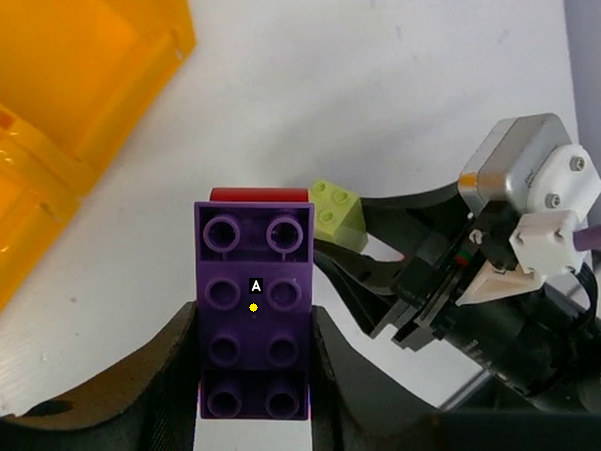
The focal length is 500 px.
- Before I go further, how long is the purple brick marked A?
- 6.2 centimetres
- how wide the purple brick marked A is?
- 3.0 centimetres
